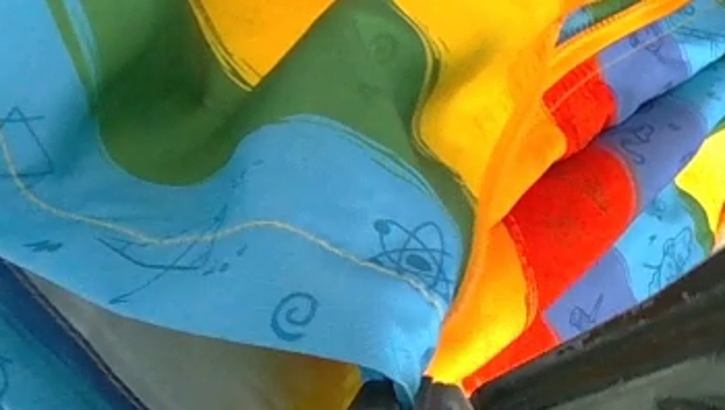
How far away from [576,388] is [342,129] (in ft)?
0.204

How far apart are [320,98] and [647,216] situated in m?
0.278

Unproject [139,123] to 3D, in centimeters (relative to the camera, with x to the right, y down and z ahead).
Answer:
(-4.9, -1.8, 20.6)

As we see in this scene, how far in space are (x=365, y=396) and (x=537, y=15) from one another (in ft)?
0.409

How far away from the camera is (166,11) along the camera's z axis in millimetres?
211

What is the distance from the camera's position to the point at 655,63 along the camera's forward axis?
1.189 feet

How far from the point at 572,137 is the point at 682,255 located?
141 mm

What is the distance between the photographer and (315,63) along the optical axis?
17.5 centimetres

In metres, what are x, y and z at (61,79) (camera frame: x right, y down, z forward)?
(-0.062, -0.025, 0.193)

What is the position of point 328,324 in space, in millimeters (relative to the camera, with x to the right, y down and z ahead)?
(-5, 18, 133)

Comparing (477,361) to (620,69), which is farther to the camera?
(620,69)

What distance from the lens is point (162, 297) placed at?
148 mm

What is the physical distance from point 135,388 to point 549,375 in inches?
3.22

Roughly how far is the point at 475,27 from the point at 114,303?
0.101 metres

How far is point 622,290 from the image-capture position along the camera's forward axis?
405 mm

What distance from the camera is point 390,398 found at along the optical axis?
12.8 cm

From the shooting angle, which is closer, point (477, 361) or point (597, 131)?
point (477, 361)

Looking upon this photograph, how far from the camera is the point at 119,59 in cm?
20.2

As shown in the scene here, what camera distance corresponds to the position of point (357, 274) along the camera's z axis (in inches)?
5.46

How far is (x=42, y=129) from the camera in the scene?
0.622ft
